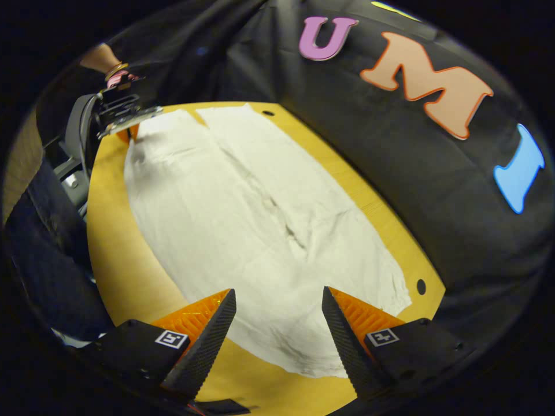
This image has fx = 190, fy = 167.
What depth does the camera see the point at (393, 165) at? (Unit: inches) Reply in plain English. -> Looking through the camera, the point at (393, 165) is about 19in away.
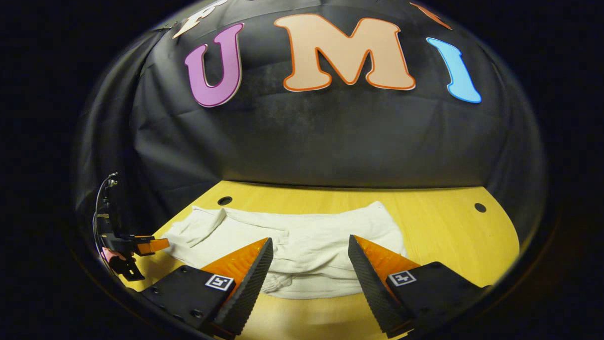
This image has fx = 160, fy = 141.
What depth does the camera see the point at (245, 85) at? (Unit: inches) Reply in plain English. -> Looking through the camera, the point at (245, 85) is about 15in away.
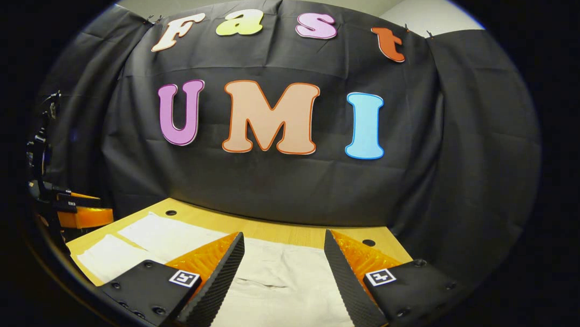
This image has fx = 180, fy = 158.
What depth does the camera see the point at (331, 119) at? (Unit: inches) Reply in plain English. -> Looking through the camera, the point at (331, 119) is about 26in away.
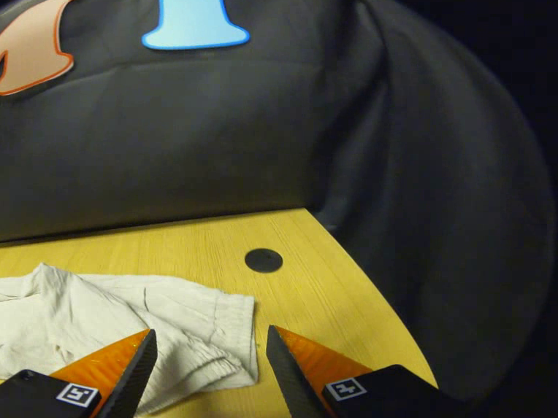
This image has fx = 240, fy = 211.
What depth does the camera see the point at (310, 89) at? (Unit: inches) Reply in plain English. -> Looking through the camera, the point at (310, 89) is about 15in away.
